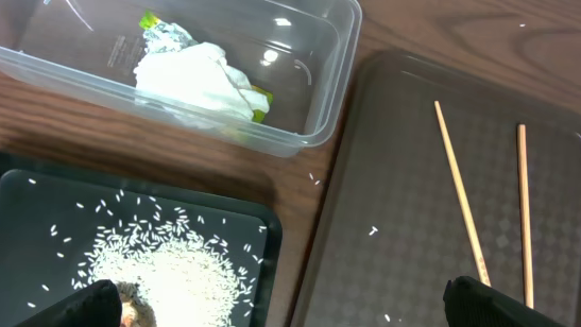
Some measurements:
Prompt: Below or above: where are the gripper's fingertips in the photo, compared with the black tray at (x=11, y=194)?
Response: Below.

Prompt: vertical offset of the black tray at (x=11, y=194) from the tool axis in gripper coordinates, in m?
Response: Down: 0.081 m.

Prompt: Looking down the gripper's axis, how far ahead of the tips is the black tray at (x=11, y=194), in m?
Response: About 0.199 m.

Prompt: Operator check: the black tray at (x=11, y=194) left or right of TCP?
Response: Left!

